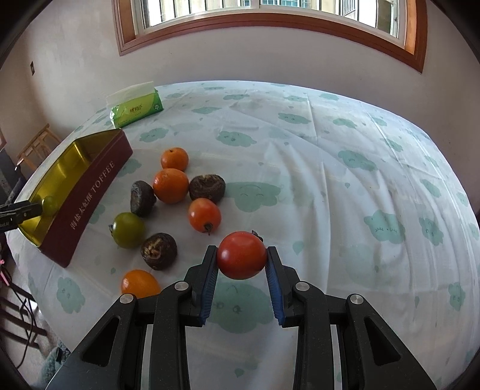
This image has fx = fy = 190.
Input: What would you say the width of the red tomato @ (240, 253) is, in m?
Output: roughly 0.030 m
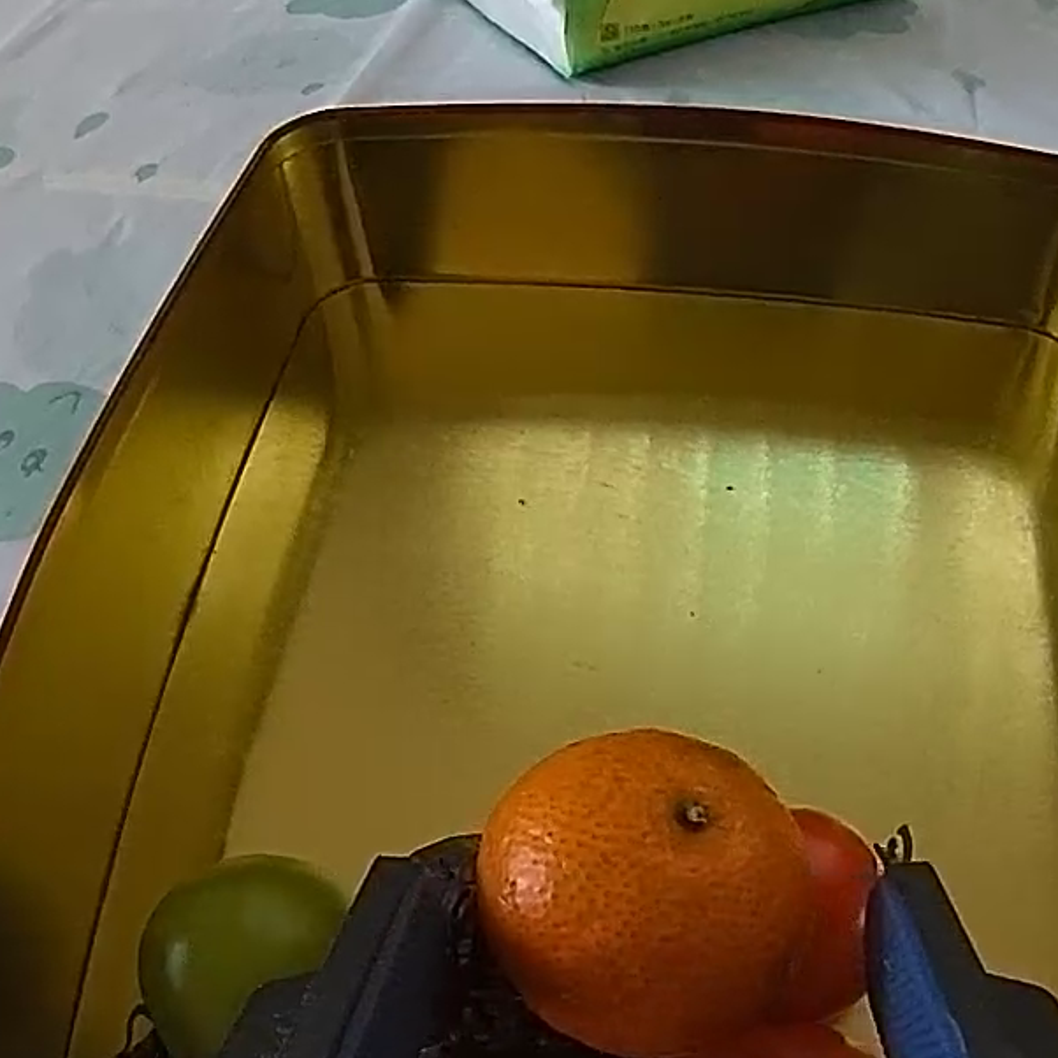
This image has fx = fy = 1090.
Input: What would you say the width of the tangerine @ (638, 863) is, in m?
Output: roughly 0.036 m
